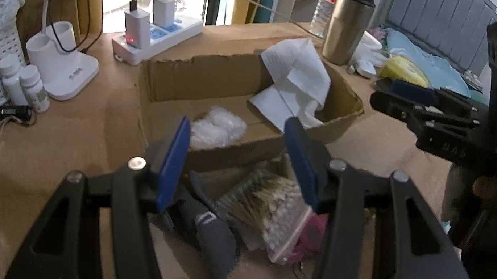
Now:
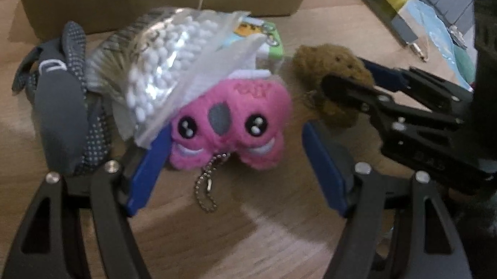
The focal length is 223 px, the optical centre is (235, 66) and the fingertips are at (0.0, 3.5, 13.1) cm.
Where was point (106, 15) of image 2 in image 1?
[218, 163]
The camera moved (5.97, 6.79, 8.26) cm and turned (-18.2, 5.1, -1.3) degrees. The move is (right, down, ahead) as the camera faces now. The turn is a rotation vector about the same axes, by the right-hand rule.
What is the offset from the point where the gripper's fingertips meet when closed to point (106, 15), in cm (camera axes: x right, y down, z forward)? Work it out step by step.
In image 1: (218, 163)
Lens distortion: too large to triangulate
Depth ~ 14.7 cm
Right of the camera ~ -9.9 cm
Down from the camera ~ -3.9 cm
Offset = (right, down, depth) - fingertips = (-9.9, -3.9, 14.7) - (0.0, 3.5, 13.1) = (-9.9, -7.4, 1.6) cm
Between the fingers? no
